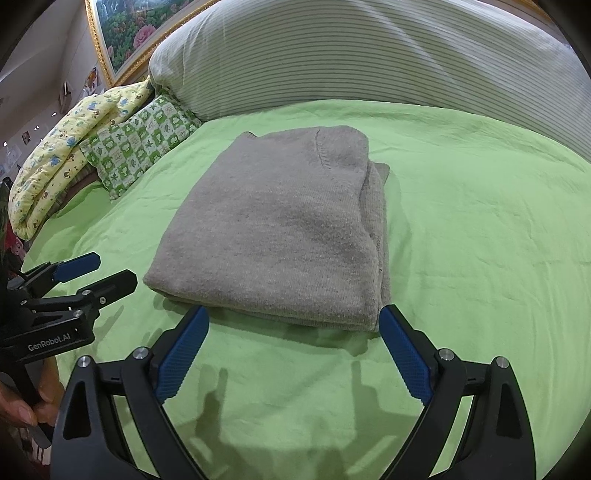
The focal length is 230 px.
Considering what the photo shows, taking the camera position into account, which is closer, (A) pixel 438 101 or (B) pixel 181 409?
(B) pixel 181 409

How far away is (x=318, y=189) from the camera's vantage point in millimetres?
187

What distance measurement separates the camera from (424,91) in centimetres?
29.0

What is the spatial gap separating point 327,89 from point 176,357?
46.8 cm

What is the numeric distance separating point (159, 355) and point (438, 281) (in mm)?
192

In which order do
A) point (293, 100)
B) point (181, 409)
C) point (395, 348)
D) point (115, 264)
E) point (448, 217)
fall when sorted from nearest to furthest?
point (395, 348) → point (181, 409) → point (448, 217) → point (115, 264) → point (293, 100)

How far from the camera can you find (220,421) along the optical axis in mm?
124

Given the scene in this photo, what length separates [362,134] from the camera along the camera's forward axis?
9.69 inches

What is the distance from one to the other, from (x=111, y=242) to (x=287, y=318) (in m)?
0.387

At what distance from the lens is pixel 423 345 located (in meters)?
0.075

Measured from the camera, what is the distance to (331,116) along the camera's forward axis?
369 mm

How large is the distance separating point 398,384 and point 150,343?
219 millimetres

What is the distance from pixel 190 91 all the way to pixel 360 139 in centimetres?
52.1

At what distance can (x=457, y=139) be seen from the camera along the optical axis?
10.69 inches

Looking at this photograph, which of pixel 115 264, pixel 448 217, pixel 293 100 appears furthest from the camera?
pixel 293 100

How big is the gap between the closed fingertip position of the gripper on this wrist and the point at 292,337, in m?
0.045

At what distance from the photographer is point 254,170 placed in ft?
0.755

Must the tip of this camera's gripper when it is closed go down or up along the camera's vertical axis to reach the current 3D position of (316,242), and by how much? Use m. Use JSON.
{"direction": "up", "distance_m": 0.038}

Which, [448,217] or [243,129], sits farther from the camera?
[243,129]

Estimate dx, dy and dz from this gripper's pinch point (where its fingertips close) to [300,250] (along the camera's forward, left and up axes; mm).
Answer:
(32, -4, 32)

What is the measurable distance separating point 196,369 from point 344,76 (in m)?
0.485

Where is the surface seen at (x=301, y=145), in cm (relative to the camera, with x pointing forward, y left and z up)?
(25.2, -0.8, 11.8)

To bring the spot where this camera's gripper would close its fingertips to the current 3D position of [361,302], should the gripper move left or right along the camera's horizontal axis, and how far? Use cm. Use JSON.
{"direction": "right", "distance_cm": 4.1}

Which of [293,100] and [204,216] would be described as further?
[293,100]

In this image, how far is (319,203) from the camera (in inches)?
6.97

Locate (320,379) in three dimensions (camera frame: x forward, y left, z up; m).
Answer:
(0.135, -0.018, -0.091)

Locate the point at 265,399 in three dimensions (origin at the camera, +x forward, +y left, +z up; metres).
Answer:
(0.132, 0.020, -0.107)
